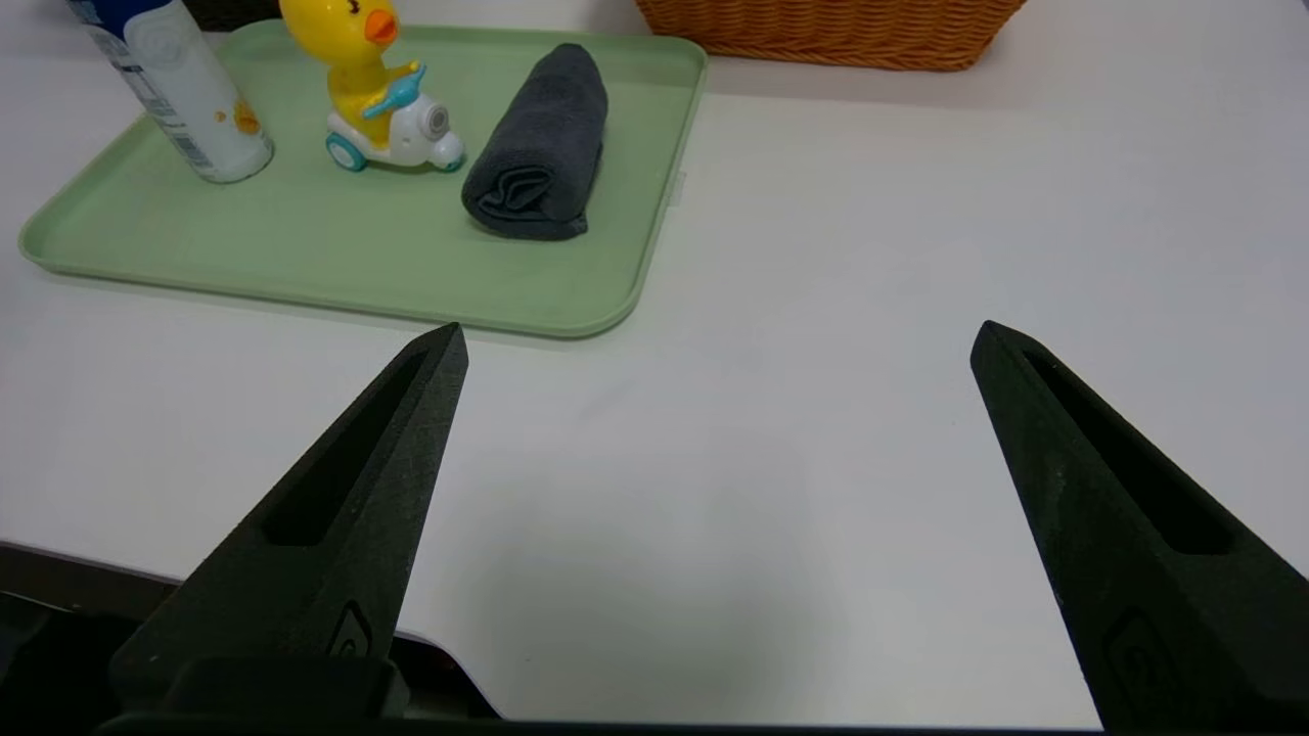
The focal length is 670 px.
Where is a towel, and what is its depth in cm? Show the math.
Position in the image: (529, 182)
Edge pixels: (494, 131), (601, 151)
Size in pixels = √((601 - 494)² + (151 - 131)²) = 109 px
Physical size ≈ 5.8 cm
Depth = focal length · physical size / size in pixels = 670 · 5.8 / 109 = 35.7 cm
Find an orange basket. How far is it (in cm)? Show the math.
Position in the image: (893, 34)
Edge pixels: (669, 35), (995, 35)
Size in pixels = 995 - 669 = 326 px
Physical size ≈ 21.2 cm
Depth = focal length · physical size / size in pixels = 670 · 21.2 / 326 = 43.6 cm
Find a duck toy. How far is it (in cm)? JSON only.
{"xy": [389, 124], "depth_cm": 38.4}
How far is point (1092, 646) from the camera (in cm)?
8.2
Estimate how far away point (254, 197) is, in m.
0.410
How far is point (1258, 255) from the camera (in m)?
0.335
